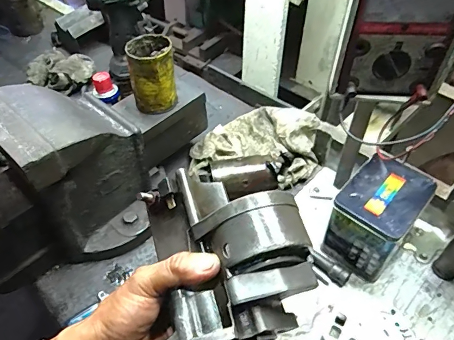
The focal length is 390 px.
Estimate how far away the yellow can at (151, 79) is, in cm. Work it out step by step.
Edge pixels: (145, 34), (160, 113)
Physical size ≈ 13.8 cm
Apparent size = √((160 - 145)² + (113 - 34)²) = 80 px
Depth = focal length × physical size / apparent size = 390 × 13.8 / 80 = 67.3 cm
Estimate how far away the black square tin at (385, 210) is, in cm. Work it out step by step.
Edge pixels: (406, 163), (340, 262)
Physical size ≈ 17.3 cm
Apparent size = √((406 - 340)² + (262 - 163)²) = 119 px
Depth = focal length × physical size / apparent size = 390 × 17.3 / 119 = 56.7 cm
